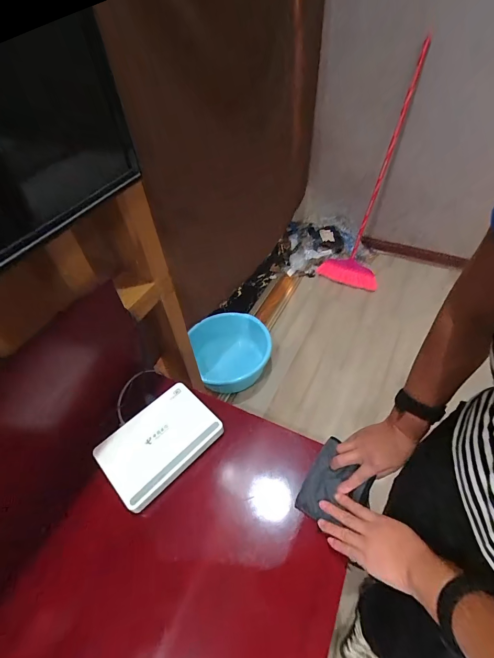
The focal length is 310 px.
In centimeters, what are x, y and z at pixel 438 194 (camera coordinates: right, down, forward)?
(96.9, -68.1, 156.2)

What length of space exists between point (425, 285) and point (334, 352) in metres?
0.66

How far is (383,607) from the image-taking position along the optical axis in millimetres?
539

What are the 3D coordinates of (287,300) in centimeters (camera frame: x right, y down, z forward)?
(22.1, -15.5, 168.4)

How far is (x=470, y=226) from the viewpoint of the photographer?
167.2cm

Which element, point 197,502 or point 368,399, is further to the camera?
point 368,399

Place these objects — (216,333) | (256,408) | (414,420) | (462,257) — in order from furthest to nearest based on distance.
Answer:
(462,257), (216,333), (256,408), (414,420)

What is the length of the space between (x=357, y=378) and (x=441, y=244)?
3.256 ft

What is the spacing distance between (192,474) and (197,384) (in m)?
0.51

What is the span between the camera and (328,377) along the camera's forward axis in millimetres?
1384

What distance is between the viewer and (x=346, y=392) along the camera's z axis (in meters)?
1.34

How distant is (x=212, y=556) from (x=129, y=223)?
24.13 inches

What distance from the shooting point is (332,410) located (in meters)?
1.30

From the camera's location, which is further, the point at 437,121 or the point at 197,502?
the point at 437,121

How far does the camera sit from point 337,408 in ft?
4.27

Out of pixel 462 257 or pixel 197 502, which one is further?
pixel 462 257

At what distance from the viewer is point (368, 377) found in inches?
53.52

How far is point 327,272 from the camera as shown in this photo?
5.408ft

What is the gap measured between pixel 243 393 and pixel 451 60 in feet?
5.12

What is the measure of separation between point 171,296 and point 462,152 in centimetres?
157.1

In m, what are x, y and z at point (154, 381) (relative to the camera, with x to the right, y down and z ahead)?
(-0.200, 0.114, 0.669)

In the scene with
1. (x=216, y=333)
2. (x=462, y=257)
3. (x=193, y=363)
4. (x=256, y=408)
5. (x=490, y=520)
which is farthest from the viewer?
(x=462, y=257)

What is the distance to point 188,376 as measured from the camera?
102.3 cm
